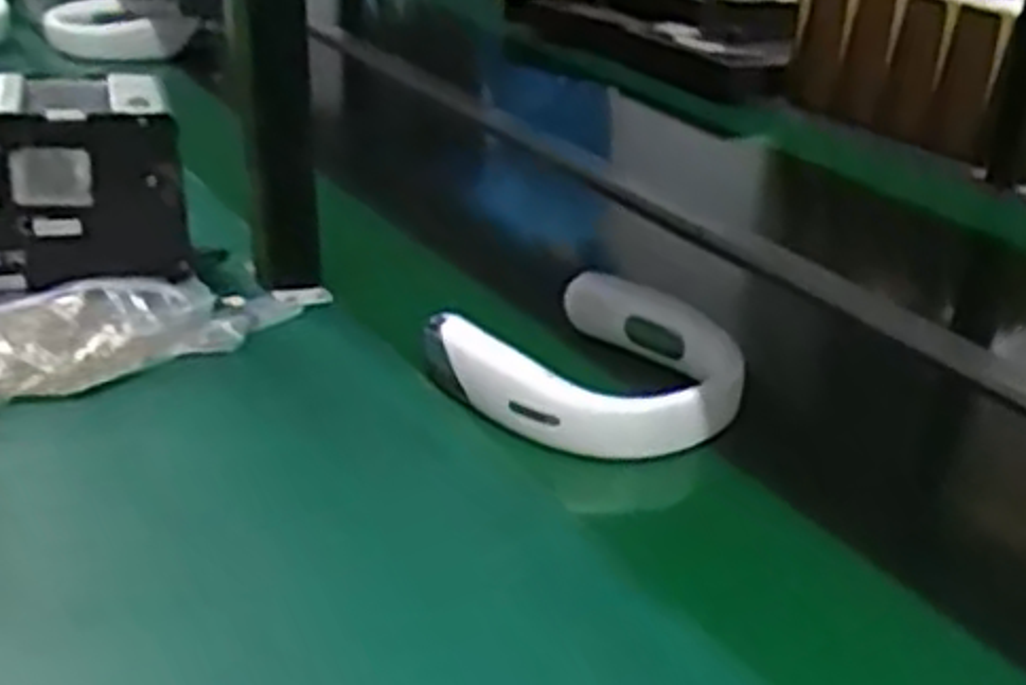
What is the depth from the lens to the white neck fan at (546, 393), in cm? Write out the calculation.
Edges: (428, 318), (734, 420)
Real size parallel to the image plane ~ 22.3 cm
Size in the image = sqrt((734 - 428)**2 + (420 - 318)**2) = 323 px
Focal length ~ 1210 px
Distance from the camera = focal length * real size / size in the image = 1210 * 22.3 / 323 = 83.5 cm
